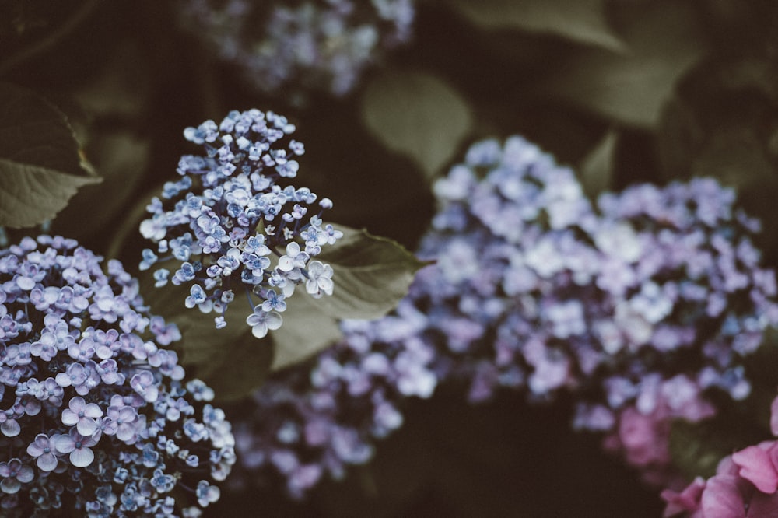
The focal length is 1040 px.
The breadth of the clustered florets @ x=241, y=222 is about 11 centimetres.
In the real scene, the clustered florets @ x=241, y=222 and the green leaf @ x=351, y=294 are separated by 10 centimetres, point to point.
